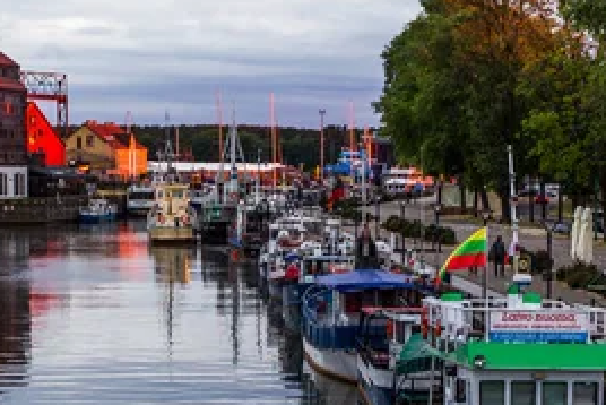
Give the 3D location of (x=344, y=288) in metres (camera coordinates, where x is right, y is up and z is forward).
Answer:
(1.49, -3.07, 55.15)

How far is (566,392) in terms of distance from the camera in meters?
30.5

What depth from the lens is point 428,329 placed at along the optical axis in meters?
37.3

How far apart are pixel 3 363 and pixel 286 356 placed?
11643mm

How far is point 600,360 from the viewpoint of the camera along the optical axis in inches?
1185

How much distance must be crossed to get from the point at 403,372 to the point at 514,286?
448cm

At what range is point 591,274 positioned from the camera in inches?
2324

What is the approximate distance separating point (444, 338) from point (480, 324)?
1.13 m

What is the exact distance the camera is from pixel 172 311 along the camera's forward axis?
79366 mm

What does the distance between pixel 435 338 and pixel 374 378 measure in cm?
1026

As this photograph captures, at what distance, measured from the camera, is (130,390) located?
173ft

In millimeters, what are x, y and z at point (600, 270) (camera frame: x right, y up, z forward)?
(12069, -2790, 63902)

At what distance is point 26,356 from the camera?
61.4 metres

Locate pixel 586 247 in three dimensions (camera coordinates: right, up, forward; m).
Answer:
(10.78, -1.75, 59.78)

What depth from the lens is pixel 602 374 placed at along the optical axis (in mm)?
30311

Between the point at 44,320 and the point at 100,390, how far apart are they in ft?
75.0

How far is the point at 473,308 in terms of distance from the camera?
31546 millimetres
